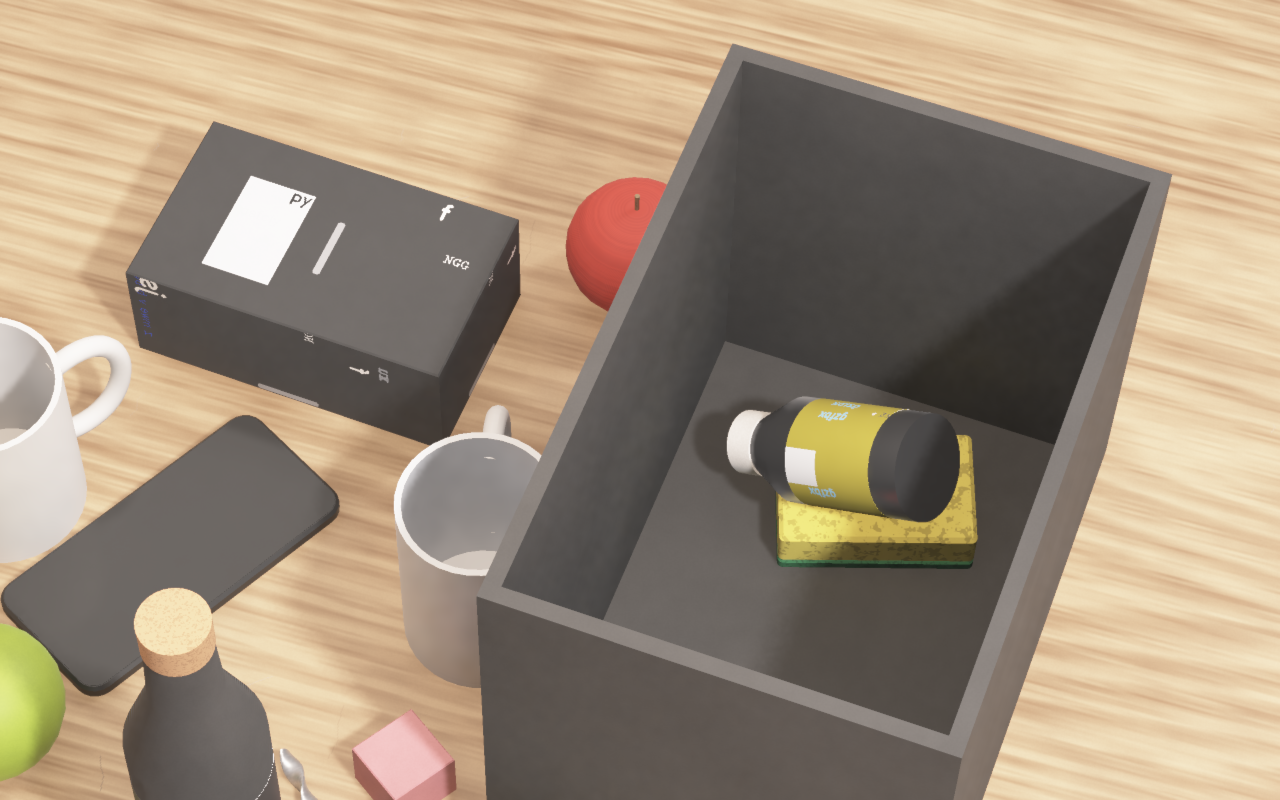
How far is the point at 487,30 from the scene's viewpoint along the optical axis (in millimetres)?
1779

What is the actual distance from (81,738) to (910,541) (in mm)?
391

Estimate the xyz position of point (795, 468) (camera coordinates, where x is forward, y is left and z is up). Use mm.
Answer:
(1548, -71, -31)

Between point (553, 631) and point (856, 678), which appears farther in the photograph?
point (856, 678)

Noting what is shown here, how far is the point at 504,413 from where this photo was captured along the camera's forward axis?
154.7 centimetres

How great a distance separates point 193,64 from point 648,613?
1.322 feet

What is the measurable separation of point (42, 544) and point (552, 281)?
28.5 cm

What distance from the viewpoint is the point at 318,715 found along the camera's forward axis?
1555mm

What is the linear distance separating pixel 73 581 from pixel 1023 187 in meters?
0.476

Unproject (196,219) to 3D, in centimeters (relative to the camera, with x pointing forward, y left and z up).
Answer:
(162.9, 21.2, 8.6)

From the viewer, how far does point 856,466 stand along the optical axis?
152.5 cm

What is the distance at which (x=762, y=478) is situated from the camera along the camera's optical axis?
1625 mm

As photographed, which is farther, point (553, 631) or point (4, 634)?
point (4, 634)

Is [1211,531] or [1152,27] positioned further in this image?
[1152,27]

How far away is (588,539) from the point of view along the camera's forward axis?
148.5cm

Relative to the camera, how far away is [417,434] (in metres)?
1.631

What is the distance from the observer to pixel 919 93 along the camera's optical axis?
176.0 centimetres
